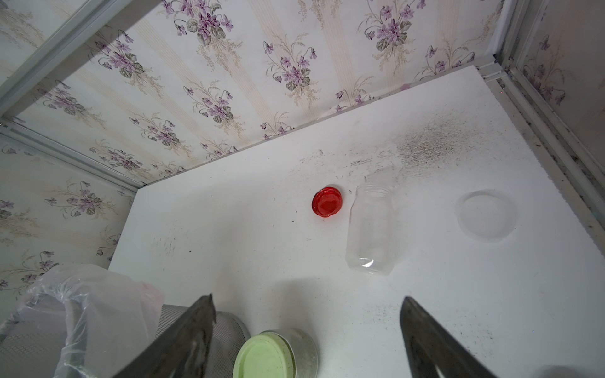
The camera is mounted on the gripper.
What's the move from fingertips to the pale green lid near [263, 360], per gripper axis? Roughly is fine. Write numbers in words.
left: five centimetres, down: twenty-two centimetres, forward: nine centimetres

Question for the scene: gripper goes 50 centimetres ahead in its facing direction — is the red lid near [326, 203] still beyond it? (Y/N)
N

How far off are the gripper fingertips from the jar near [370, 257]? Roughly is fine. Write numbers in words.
thirty centimetres

